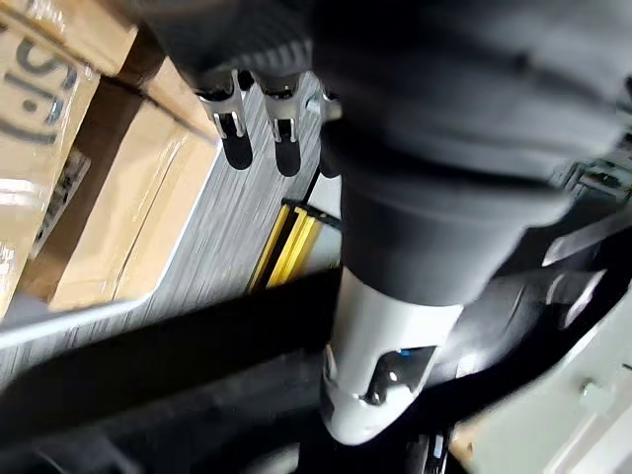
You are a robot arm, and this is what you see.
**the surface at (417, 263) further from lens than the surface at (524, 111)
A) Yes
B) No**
A

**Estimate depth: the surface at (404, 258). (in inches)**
3 inches

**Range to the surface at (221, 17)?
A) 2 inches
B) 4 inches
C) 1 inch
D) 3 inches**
D

